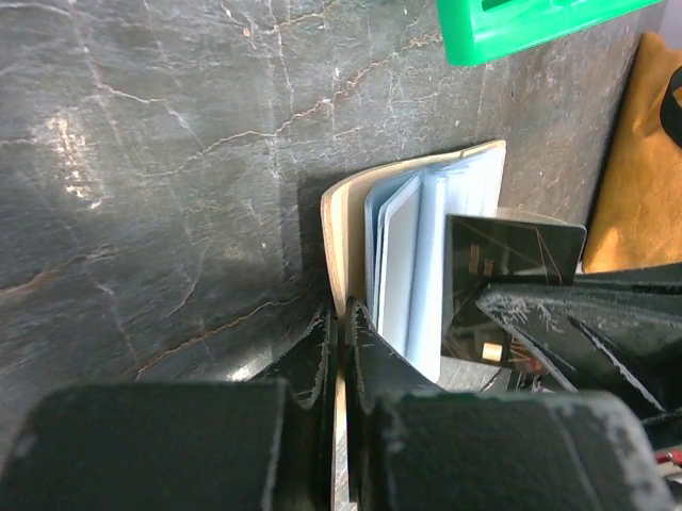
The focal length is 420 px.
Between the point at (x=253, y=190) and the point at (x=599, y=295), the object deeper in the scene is the point at (x=599, y=295).
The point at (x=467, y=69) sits 18.4 cm from the camera.
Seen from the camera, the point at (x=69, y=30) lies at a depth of 7.2 cm.
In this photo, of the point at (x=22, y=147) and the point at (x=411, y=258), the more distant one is the point at (x=411, y=258).
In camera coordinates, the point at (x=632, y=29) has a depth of 43.0 cm.
